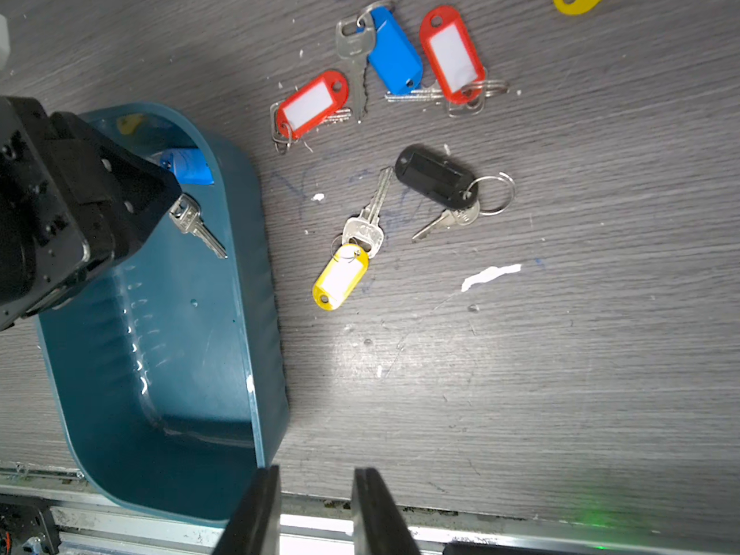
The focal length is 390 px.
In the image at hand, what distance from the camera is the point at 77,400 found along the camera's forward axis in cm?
26.2

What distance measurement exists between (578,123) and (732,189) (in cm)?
7.3

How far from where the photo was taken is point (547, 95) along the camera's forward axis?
0.683 ft

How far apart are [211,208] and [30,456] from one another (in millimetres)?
388

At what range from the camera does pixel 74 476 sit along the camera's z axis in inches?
15.37

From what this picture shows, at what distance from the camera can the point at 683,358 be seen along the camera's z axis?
0.22m

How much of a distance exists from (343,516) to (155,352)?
0.19m

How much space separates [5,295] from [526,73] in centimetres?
25.3

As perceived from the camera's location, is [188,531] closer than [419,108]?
No

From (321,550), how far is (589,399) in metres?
0.23

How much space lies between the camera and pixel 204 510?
250mm

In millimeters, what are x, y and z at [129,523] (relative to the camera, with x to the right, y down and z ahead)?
(-241, 229, 368)

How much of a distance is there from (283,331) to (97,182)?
0.16 meters

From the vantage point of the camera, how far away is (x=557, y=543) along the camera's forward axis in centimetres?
26.2

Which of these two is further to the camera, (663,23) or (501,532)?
(501,532)

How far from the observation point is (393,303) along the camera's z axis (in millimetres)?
254

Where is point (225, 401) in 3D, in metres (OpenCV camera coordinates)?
(-0.117, 0.092, 0.302)

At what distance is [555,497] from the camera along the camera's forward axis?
25.8 cm

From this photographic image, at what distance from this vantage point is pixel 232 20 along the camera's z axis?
0.23 meters

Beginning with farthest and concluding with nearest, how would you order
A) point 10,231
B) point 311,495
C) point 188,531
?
point 188,531, point 311,495, point 10,231

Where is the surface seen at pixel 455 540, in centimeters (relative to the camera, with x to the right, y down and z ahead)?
(5.7, 16.8, 28.1)

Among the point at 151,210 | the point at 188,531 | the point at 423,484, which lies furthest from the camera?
the point at 188,531

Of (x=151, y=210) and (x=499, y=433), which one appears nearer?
(x=151, y=210)
